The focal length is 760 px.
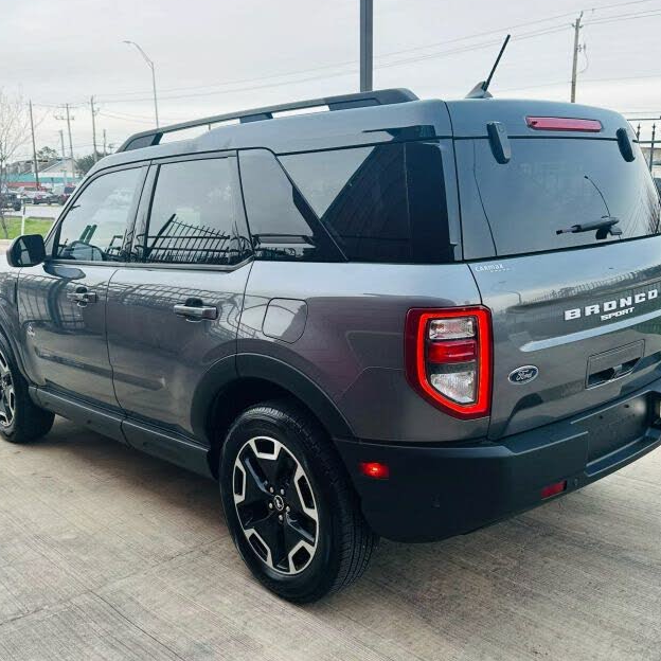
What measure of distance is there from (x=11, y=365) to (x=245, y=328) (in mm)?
2616

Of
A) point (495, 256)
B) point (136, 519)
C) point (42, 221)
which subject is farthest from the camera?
point (42, 221)

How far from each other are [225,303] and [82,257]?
1478mm

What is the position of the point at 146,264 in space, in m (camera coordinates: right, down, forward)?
(-0.88, -0.32, 3.69)

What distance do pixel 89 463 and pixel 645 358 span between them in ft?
11.0

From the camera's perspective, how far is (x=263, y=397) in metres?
3.12

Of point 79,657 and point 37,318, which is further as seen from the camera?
point 37,318

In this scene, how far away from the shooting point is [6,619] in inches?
118

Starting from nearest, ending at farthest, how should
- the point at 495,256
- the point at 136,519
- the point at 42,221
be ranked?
the point at 495,256 < the point at 136,519 < the point at 42,221

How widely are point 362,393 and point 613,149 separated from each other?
155cm

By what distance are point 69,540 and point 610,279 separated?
273 centimetres

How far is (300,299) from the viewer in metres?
2.77

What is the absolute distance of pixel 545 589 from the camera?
3.08m

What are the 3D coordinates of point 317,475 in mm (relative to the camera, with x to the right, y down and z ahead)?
(-48, 527, 2768)

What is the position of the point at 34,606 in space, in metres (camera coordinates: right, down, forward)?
(-1.20, 1.12, 3.09)

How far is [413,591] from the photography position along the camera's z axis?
10.2 ft

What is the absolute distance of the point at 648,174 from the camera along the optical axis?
134 inches

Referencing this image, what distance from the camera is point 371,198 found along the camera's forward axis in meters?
2.64

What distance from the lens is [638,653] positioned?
8.63ft

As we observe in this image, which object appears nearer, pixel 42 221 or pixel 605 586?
pixel 605 586

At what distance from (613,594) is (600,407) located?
0.79m

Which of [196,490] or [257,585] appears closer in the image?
[257,585]

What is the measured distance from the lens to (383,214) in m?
2.59
